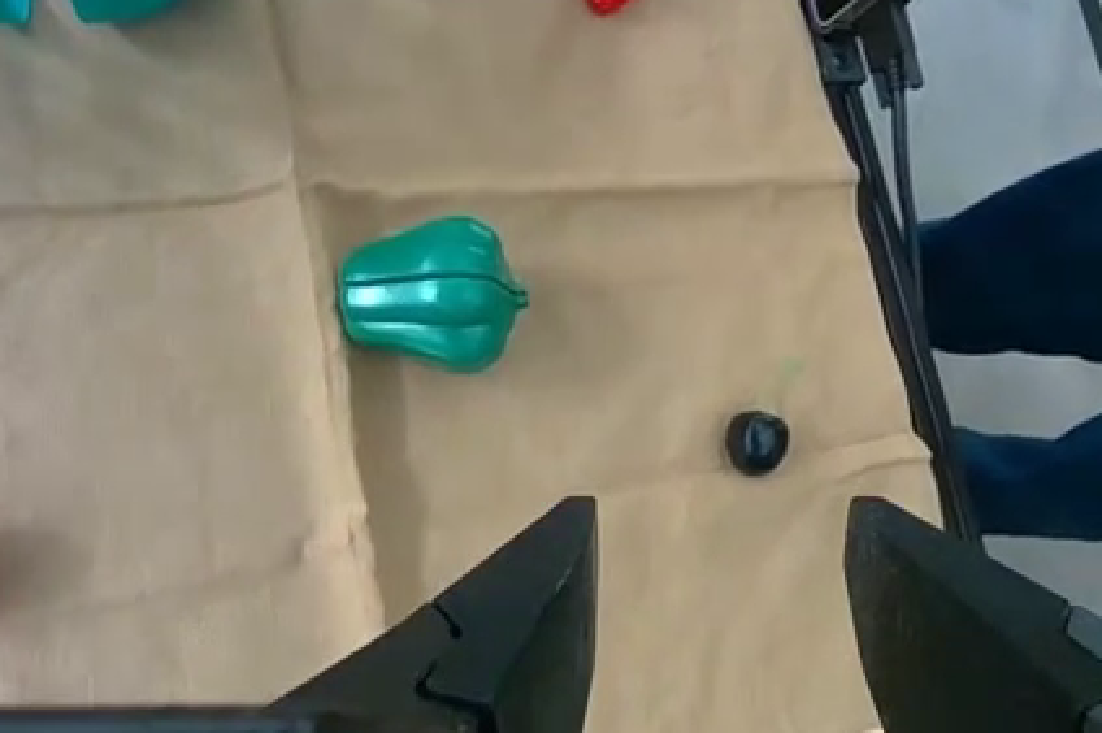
For my lab report, what is the width of the green toy pepper?
Options: 39 millimetres | 56 millimetres
Answer: 56 millimetres
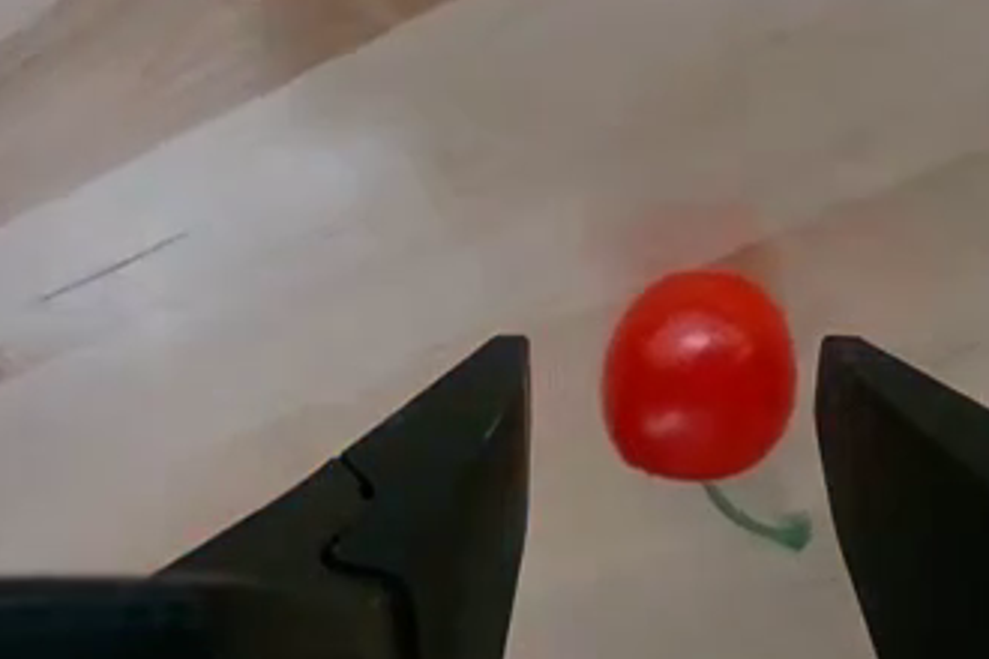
For my lab report, what is the width of the small red tomato?
Options: 22 millimetres | 12 millimetres
Answer: 22 millimetres
